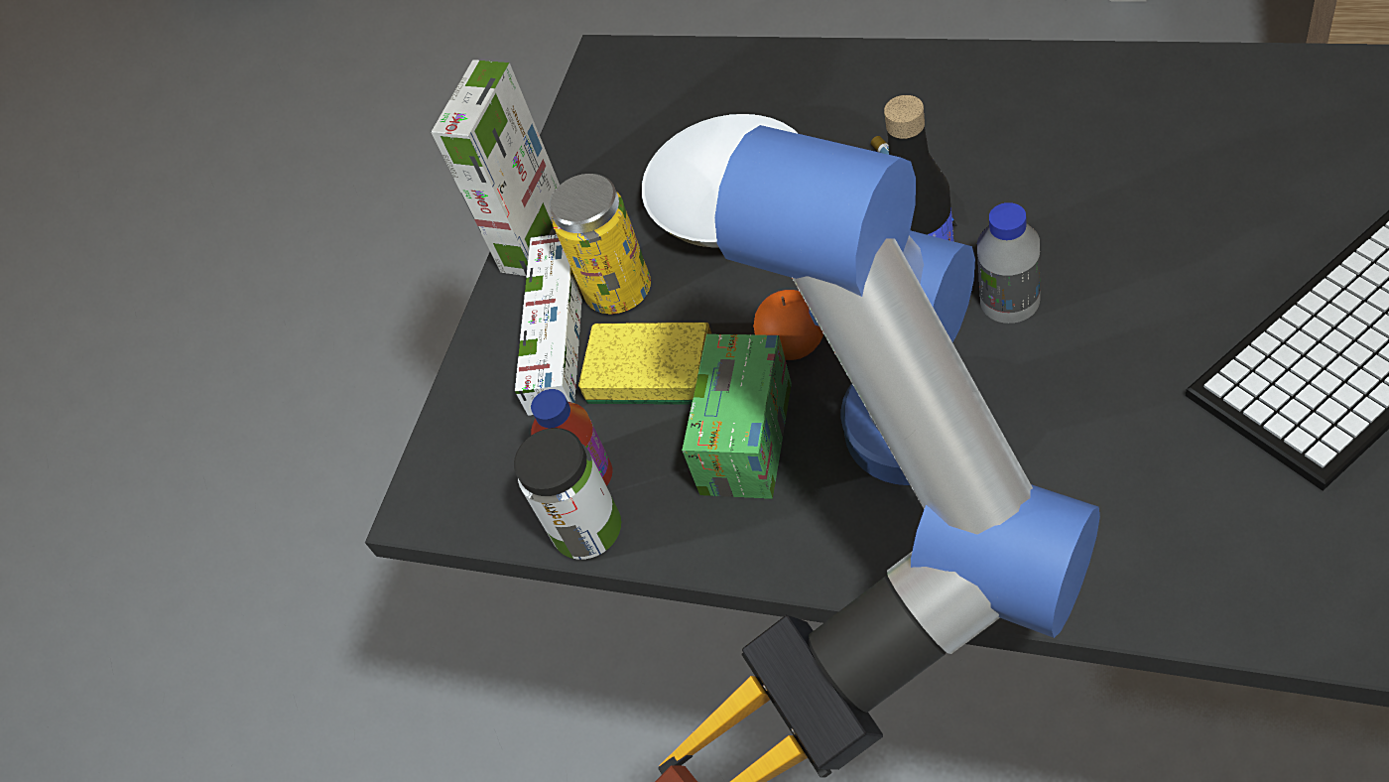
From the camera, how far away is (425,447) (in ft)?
4.095

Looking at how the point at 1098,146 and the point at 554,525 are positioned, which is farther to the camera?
the point at 1098,146

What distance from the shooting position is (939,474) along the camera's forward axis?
2.730 ft

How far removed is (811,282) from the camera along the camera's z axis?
2.678ft

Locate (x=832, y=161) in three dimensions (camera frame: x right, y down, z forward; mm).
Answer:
(81, -135, 793)

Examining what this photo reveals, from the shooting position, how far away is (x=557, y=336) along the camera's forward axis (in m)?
1.238

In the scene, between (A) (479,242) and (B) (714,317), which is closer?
(B) (714,317)

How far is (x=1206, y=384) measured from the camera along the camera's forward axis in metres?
1.097

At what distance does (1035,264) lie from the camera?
114.2 cm

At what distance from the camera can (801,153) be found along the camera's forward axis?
80.2 cm

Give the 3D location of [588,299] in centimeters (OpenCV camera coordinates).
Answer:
(-10.0, -8.7, 128.2)

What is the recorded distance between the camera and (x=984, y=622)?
2.811 ft

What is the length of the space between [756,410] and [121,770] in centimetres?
160.2

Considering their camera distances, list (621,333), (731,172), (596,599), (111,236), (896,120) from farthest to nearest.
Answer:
(111,236), (596,599), (621,333), (896,120), (731,172)

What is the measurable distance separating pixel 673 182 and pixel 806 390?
0.284 metres

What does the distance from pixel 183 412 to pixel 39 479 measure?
300mm

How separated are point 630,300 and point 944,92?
0.393 meters
